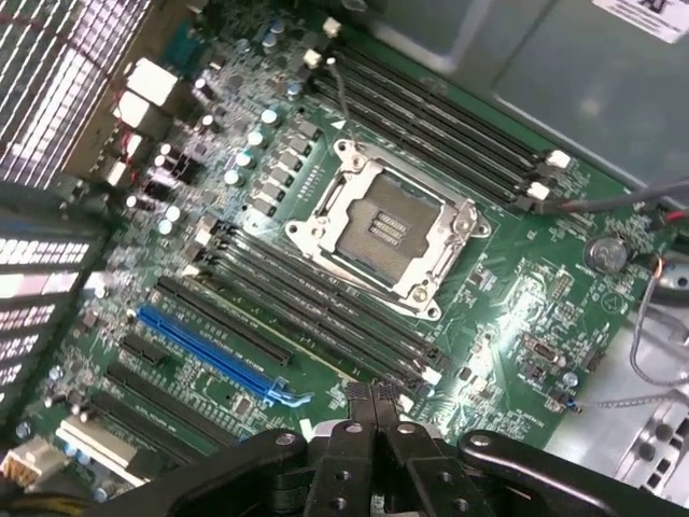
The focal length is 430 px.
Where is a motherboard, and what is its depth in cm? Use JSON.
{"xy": [346, 232], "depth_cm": 24.6}
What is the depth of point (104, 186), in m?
0.251
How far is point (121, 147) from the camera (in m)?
0.242
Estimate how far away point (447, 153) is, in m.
0.244
